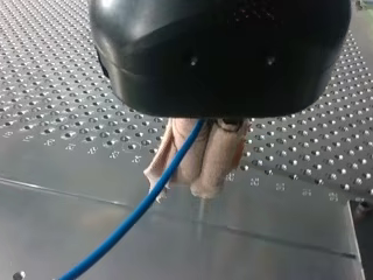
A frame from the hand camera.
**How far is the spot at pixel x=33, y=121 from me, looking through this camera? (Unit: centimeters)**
33.4 centimeters.

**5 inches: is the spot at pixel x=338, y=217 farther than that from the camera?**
Yes.

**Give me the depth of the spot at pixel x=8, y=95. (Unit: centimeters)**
The camera is 37.5 centimeters from the spot at pixel x=8, y=95.

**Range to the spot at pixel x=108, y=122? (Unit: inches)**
About 13.4 inches from the camera.

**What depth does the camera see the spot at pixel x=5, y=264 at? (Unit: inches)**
That's 8.2 inches.

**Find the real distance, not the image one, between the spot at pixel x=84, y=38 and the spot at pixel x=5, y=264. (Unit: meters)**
They're about 0.378 meters apart.

